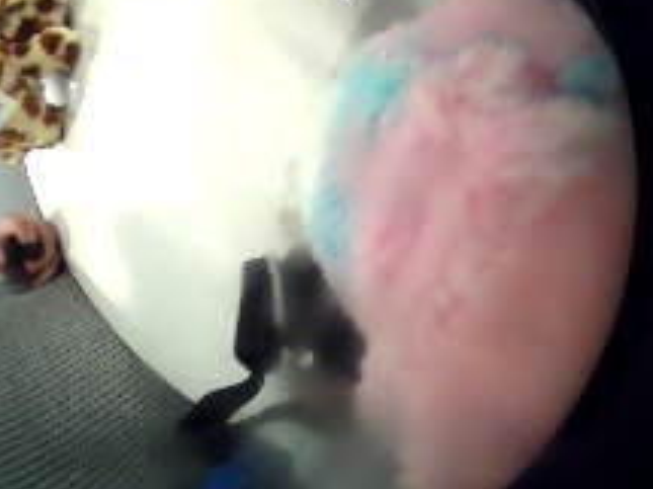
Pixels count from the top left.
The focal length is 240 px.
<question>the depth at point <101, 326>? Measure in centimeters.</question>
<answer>14.1</answer>
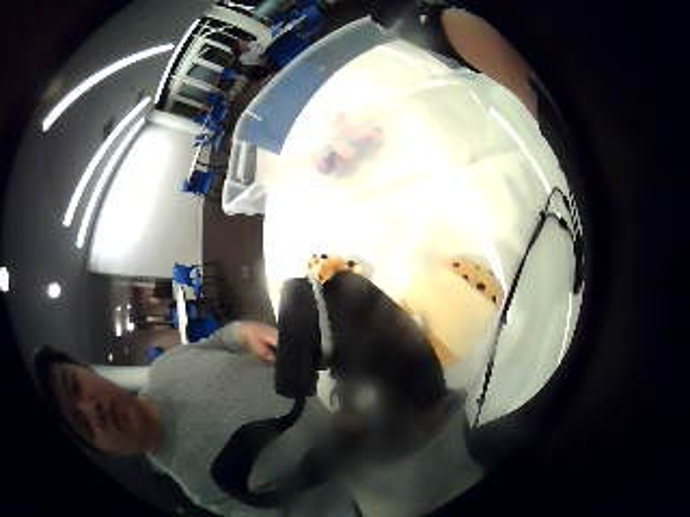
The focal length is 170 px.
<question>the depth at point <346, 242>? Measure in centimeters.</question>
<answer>30.1</answer>
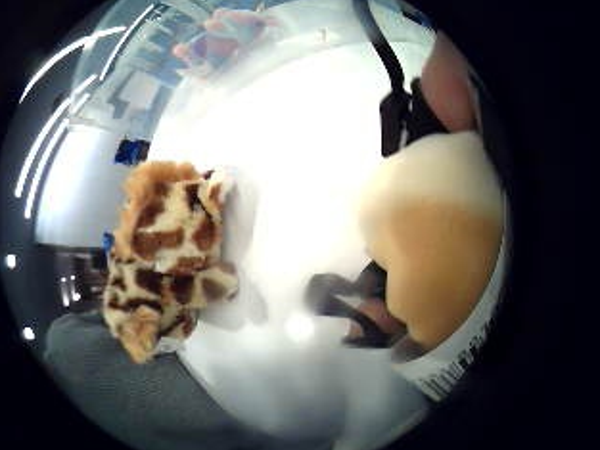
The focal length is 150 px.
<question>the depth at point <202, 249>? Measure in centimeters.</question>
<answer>8.2</answer>
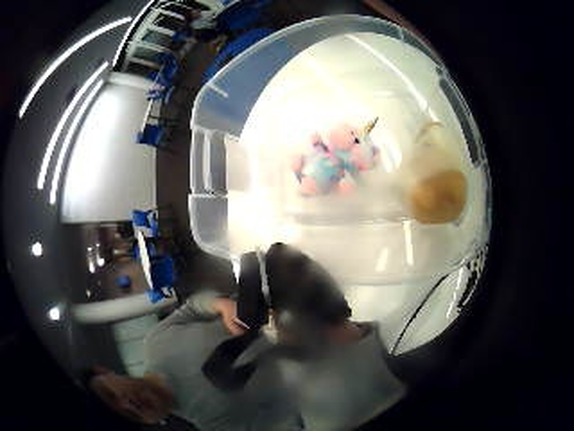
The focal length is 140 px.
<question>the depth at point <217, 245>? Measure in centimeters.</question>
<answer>18.2</answer>
